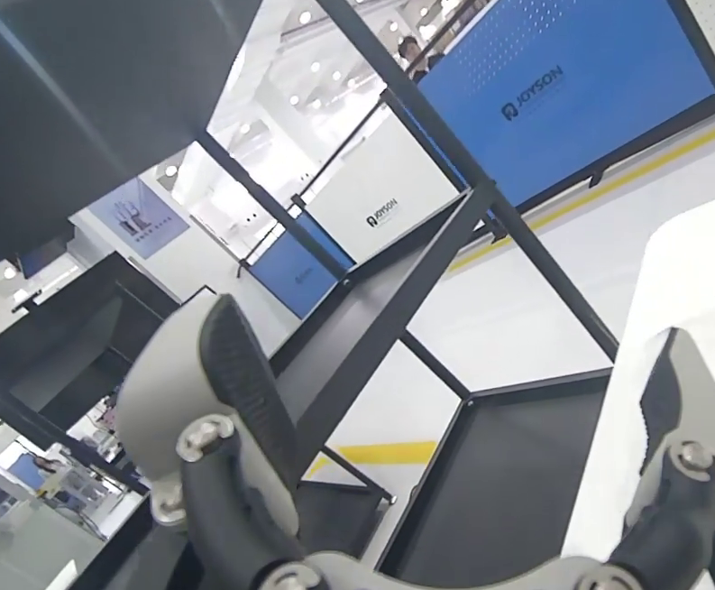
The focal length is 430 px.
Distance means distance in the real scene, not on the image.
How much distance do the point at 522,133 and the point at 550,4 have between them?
0.592 metres

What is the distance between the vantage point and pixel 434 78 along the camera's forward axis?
7.429ft

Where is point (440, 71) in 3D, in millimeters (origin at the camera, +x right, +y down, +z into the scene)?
(423, -1163, 2220)

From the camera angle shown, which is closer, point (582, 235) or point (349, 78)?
point (582, 235)

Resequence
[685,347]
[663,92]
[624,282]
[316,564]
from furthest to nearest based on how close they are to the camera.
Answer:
[663,92] → [624,282] → [685,347] → [316,564]

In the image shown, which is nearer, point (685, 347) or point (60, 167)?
point (685, 347)

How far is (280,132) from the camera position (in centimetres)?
467.3

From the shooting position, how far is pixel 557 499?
0.510 meters

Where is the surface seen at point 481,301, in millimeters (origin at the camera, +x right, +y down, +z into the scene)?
(640, 33, 2164)

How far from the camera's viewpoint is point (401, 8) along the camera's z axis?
449.0cm

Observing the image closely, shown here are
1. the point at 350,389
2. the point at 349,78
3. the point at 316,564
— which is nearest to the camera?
the point at 316,564

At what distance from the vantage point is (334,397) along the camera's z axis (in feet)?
1.022

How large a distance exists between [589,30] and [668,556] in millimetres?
2259

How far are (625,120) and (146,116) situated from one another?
2090 mm

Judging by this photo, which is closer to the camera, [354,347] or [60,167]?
[354,347]

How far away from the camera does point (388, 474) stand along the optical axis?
1468 mm

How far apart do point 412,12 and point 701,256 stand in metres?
5.127

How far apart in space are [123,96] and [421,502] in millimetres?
685

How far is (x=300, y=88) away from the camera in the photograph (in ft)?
15.595

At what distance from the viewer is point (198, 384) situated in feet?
0.317

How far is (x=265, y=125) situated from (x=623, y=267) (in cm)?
415.5

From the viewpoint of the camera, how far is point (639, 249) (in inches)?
55.38

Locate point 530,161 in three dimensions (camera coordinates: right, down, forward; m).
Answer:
(0.935, -0.739, 2.242)
